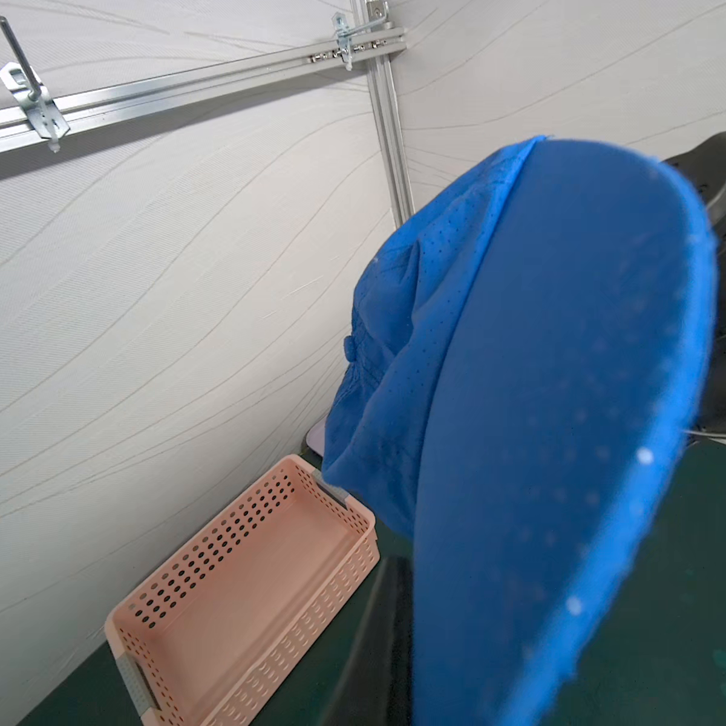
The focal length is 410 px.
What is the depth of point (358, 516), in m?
0.562
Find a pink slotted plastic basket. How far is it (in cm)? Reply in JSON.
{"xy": [210, 633], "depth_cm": 53.5}
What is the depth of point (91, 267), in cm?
46.5
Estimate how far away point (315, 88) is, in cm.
62.9
